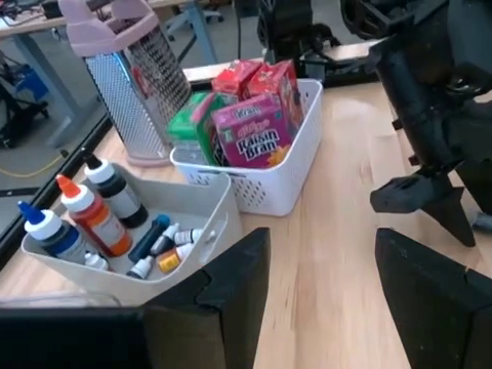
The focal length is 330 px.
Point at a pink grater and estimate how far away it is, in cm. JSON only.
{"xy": [122, 47], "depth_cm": 43.0}
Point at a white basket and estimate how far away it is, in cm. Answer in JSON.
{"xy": [268, 188], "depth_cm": 36.9}
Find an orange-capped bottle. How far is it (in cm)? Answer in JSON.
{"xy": [90, 213], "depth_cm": 35.8}
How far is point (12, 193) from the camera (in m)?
2.10
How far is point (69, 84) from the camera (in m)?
3.12
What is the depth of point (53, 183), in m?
0.52
